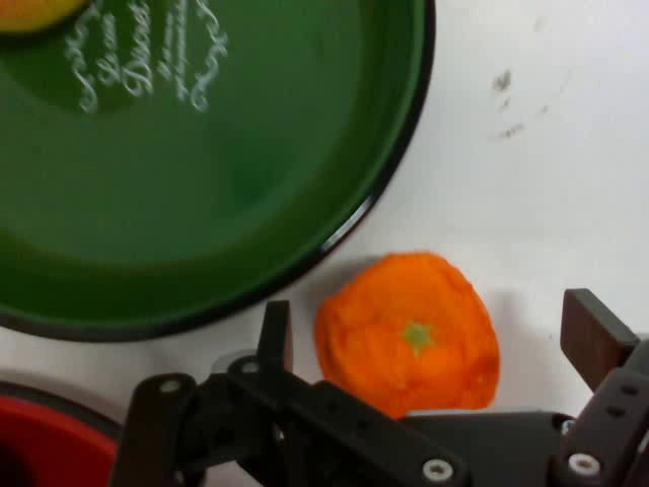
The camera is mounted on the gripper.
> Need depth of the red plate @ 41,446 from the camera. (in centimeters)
Estimated at 20.3 centimeters.
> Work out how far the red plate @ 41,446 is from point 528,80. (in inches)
roughly 8.6 inches
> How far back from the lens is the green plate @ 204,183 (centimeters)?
The depth is 22.9 centimeters.
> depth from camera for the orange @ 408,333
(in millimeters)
Its depth is about 174 millimeters.
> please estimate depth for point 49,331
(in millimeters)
It's 203 millimeters away.
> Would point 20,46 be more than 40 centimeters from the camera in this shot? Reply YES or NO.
NO
